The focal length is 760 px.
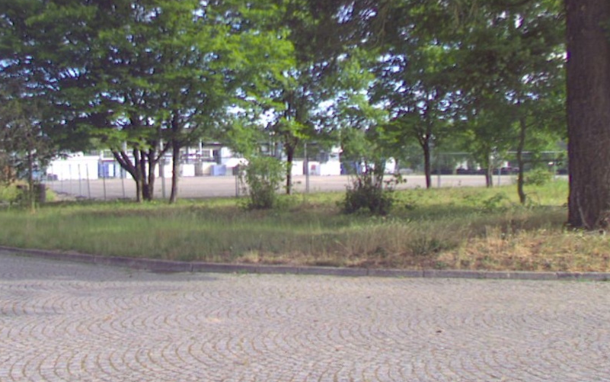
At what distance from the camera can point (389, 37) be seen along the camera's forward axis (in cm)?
1695

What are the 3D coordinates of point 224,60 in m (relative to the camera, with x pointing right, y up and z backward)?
(-2.84, 4.42, -26.35)

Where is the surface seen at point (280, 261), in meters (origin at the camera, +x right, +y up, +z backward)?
(-0.42, -1.11, -12.50)

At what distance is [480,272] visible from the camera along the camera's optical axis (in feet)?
38.7

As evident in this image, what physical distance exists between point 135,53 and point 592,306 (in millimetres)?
16975

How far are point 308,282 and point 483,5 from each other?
10239mm

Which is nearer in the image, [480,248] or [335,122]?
[480,248]

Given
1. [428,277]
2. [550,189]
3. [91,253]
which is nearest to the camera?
[428,277]

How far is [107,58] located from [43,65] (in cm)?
244

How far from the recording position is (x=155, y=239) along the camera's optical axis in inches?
577

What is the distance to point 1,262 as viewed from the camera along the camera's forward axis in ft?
45.9

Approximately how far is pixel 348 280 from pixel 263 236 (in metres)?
3.90

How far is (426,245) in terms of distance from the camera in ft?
40.9

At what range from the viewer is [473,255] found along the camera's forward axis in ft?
40.4

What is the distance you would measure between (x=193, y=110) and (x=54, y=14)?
612 cm

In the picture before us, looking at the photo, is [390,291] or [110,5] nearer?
[390,291]

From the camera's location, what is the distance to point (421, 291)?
1066cm

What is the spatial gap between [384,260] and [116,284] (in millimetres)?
4204

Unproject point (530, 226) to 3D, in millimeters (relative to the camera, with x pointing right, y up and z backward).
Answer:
(3772, -566, -13948)

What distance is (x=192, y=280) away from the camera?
12178mm

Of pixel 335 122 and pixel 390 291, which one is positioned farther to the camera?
pixel 335 122

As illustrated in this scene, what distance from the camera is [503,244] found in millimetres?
12878

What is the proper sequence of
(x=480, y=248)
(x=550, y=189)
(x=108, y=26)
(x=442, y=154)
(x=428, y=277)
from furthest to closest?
(x=550, y=189) → (x=442, y=154) → (x=108, y=26) → (x=480, y=248) → (x=428, y=277)
